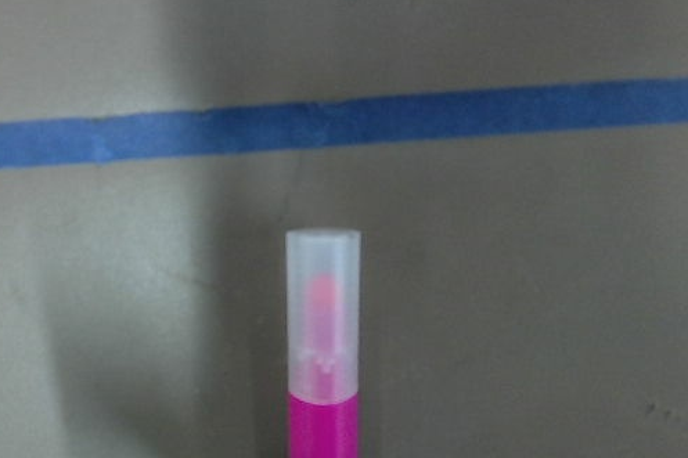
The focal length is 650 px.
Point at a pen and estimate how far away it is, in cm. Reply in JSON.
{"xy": [321, 256], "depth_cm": 14.2}
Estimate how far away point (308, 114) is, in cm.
14.5
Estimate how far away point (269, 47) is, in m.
0.139
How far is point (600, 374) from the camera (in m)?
0.162
